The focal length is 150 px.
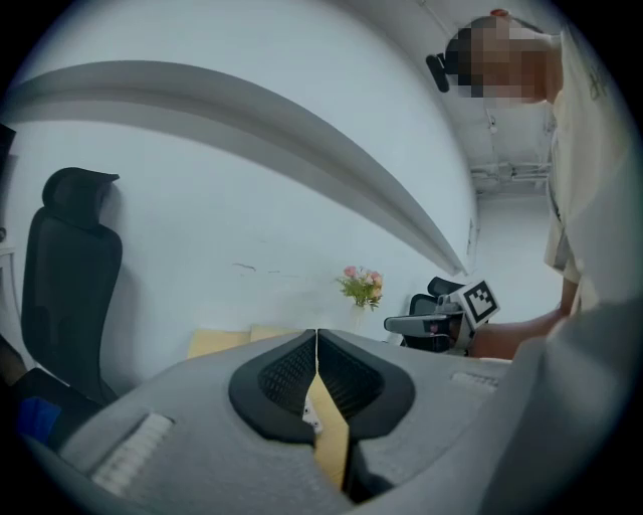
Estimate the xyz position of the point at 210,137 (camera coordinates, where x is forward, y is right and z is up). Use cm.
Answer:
(35.8, -36.5, 39.5)

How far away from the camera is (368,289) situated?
48.1 centimetres

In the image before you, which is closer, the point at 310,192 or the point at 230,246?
the point at 230,246

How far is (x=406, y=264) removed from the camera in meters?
1.00

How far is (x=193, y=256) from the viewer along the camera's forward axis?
39.2 cm

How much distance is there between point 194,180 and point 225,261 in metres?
0.28

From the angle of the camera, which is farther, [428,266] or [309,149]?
[428,266]

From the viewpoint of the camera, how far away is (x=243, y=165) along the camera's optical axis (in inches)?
17.04

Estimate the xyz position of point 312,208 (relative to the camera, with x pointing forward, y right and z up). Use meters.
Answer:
(0.584, -0.031, 0.189)

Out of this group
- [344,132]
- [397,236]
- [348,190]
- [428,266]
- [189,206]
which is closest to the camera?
[189,206]

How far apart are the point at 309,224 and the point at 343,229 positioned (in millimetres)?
167

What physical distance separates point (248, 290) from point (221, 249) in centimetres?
16.4

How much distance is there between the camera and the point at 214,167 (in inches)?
15.25

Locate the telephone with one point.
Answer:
(308,411)

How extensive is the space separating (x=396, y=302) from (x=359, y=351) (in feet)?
3.61

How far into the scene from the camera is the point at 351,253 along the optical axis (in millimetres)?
712

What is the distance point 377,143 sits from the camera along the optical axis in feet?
1.64

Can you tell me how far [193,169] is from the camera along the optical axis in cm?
35.4
